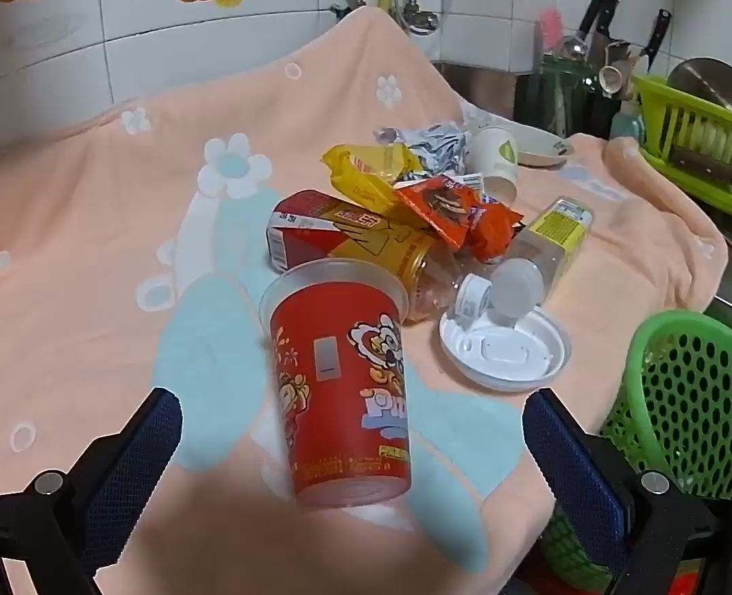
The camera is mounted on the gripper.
the tabletop at (7,324) camera range (cm)	29.6
front-most of point (95,353), point (292,359)	point (292,359)
the white lid at (504,348)-the small paper cup at (494,160) closer to camera	white lid
range to point (108,581) (cm)	15.1
point (95,353) to the tabletop at (7,324) dist (cm)	13.1
larger camera distance the red cup at (343,386) or point (79,326)	point (79,326)
point (310,94) compared to point (369,204), nearer	point (369,204)
